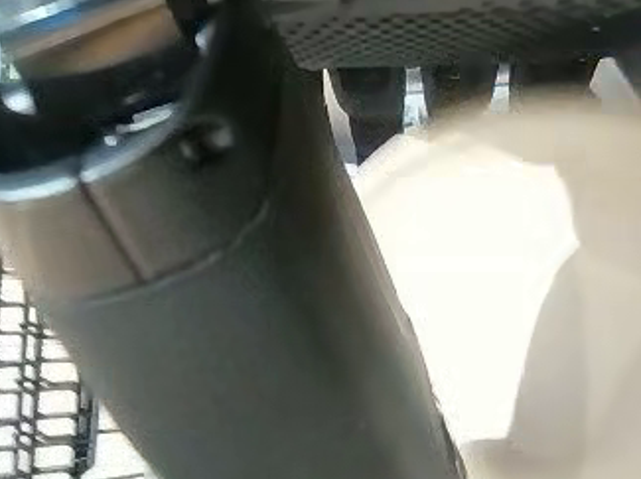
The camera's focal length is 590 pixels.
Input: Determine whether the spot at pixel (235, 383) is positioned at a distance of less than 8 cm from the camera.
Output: Yes.
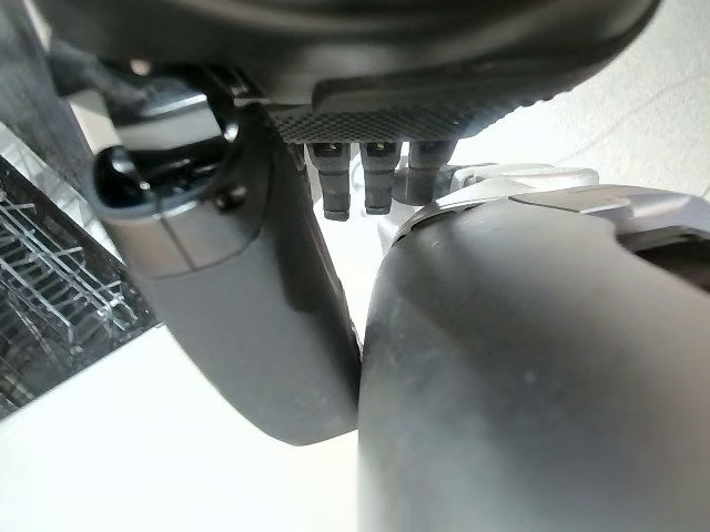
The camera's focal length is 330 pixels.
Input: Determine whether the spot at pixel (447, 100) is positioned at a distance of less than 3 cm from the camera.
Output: No.
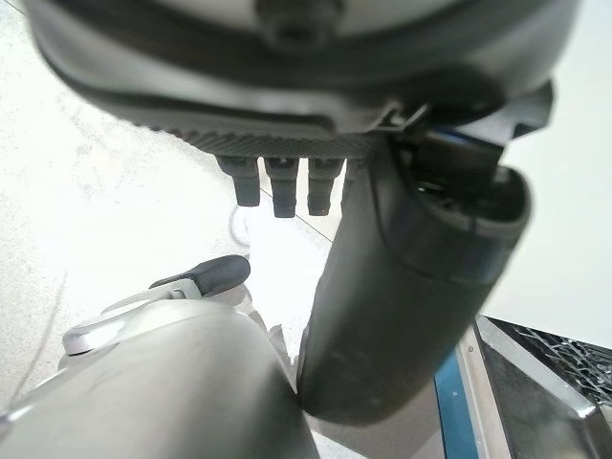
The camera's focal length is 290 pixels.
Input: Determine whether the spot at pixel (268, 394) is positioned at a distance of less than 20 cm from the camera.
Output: Yes.
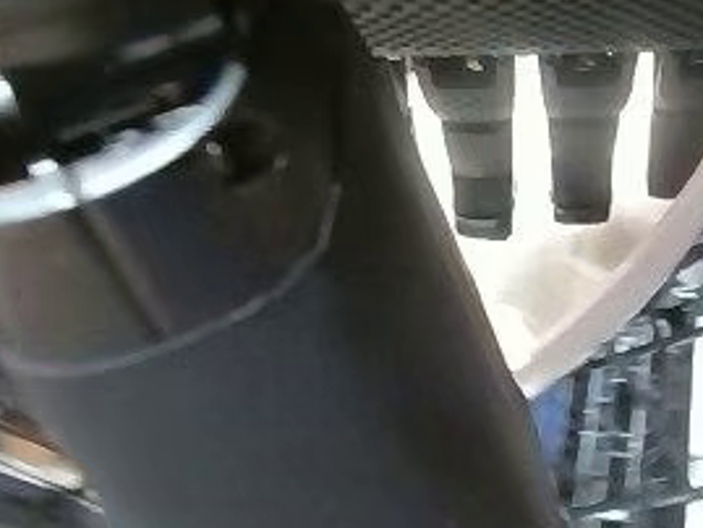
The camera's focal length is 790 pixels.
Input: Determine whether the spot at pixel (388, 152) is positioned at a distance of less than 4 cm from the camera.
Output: No.
